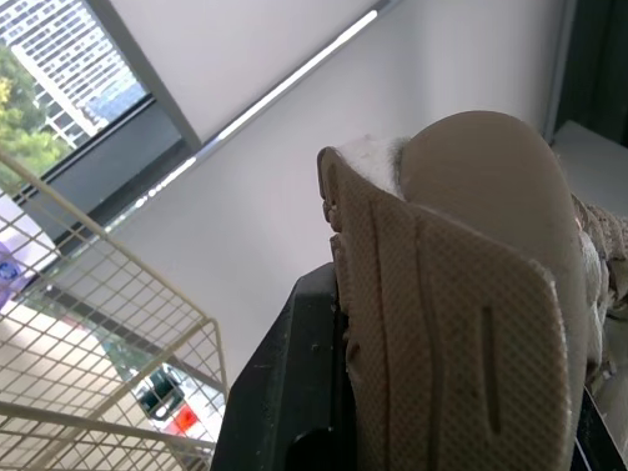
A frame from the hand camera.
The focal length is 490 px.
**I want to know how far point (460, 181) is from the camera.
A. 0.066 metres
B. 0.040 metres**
A. 0.066 metres

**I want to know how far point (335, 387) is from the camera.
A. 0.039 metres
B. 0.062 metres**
B. 0.062 metres

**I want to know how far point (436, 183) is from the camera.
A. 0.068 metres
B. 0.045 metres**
A. 0.068 metres

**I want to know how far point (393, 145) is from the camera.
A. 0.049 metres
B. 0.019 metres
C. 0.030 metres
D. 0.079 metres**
D. 0.079 metres

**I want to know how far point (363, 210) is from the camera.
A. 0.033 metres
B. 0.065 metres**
B. 0.065 metres

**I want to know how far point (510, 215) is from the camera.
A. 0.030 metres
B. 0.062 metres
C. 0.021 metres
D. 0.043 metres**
B. 0.062 metres

